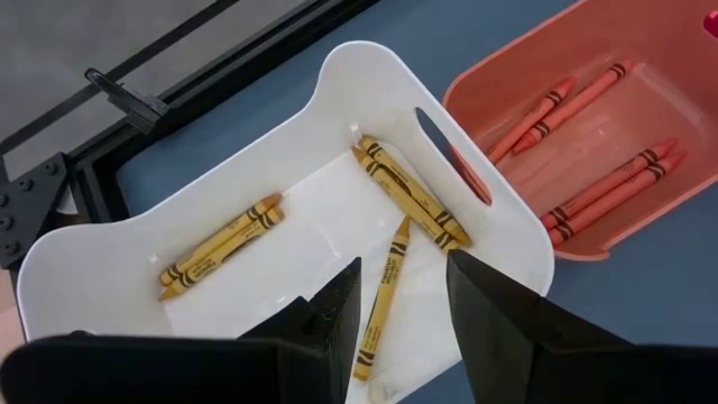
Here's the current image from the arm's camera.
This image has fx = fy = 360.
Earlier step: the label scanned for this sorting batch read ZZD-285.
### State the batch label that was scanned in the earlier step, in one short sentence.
The scanned batch label was ZZD-285.

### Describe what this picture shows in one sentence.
A black two-fingered gripper is above a white bin holding yellow crayons, next to a reddish bin holding red crayons on a blue-grey surface.

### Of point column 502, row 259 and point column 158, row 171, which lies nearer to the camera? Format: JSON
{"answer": "point column 502, row 259"}

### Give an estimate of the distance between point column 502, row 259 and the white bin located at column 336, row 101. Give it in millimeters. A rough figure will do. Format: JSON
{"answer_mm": 118}

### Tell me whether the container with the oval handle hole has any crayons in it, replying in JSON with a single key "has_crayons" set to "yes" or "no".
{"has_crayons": "yes"}

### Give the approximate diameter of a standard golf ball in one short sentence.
A standard golf ball is about 43 millimetres in diameter.

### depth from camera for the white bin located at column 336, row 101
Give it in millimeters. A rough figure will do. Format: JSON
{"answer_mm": 193}

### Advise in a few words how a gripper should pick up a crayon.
Gently, around the middle, without snapping it.

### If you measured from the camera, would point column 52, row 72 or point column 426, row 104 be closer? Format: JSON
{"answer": "point column 426, row 104"}

